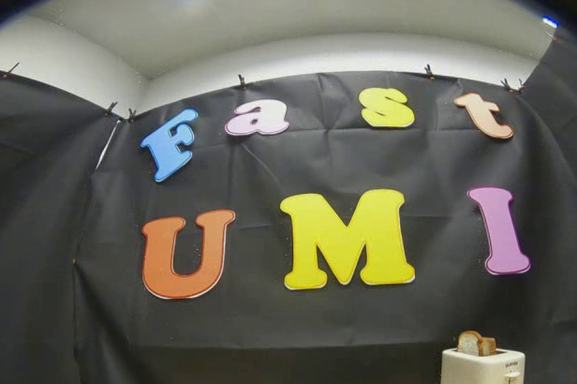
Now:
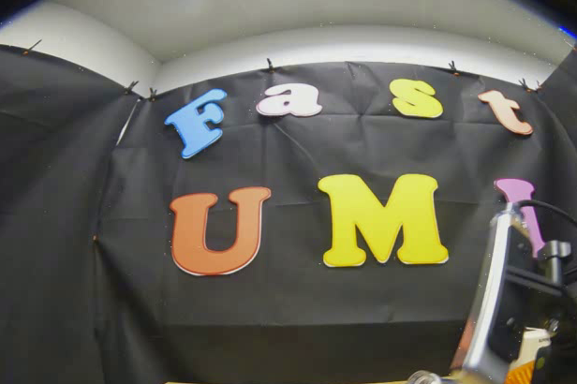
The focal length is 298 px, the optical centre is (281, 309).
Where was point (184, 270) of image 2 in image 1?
[154, 293]
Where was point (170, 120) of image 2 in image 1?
[146, 142]
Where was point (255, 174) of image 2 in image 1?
[221, 196]
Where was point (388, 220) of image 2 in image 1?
[350, 239]
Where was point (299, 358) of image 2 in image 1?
[260, 380]
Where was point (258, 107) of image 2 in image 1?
[227, 126]
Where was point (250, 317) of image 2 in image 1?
[213, 339]
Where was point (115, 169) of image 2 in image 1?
[94, 194]
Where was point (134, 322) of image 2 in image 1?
[110, 342]
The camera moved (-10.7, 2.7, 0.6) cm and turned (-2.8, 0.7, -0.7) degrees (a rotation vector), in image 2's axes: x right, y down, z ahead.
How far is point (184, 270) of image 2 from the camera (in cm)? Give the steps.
Match in image 1: (154, 293)
Lens distortion: too large to triangulate
Depth by eye ≈ 79.3 cm
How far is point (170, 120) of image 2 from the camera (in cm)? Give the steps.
Match in image 1: (146, 142)
Lens distortion: too large to triangulate
Depth by eye ≈ 85.9 cm
